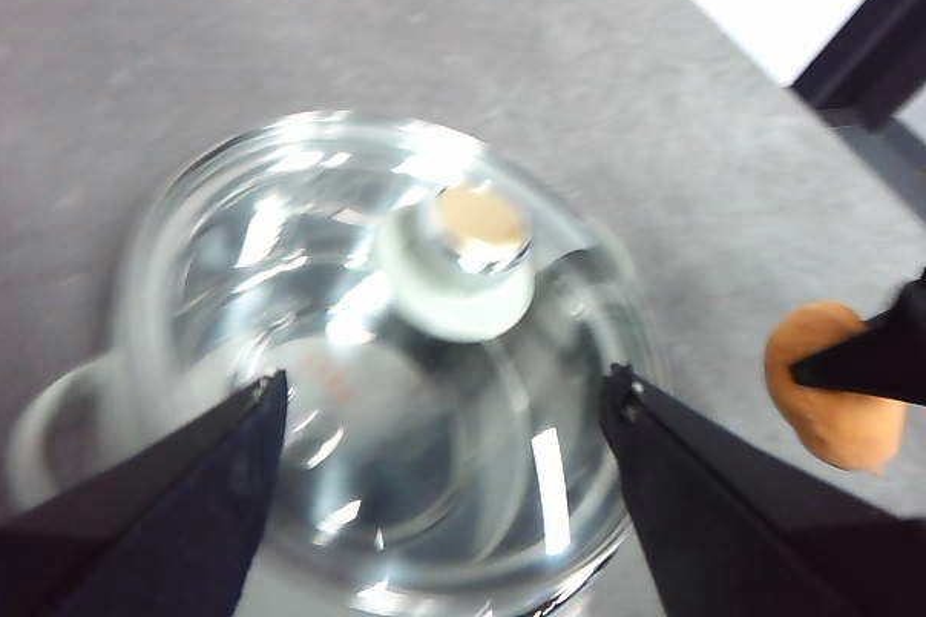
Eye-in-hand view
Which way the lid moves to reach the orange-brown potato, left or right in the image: right.
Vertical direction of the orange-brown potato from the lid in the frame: down
